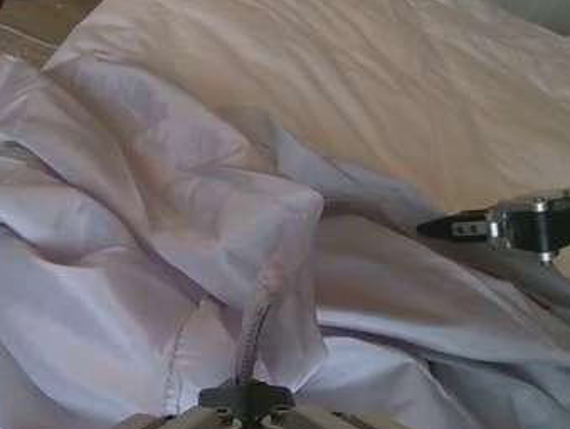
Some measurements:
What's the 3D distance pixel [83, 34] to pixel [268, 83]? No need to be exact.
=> Roughly 21 cm in a straight line.
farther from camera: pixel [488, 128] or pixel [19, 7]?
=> I think pixel [19, 7].
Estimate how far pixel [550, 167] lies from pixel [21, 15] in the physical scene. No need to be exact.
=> Straight line: 173 cm.
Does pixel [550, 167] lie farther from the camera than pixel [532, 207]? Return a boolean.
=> True
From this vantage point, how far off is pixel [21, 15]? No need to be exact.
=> I'd estimate 206 cm.
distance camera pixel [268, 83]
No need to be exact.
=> Roughly 76 cm from the viewpoint.
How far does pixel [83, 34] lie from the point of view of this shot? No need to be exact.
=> The depth is 71 cm.
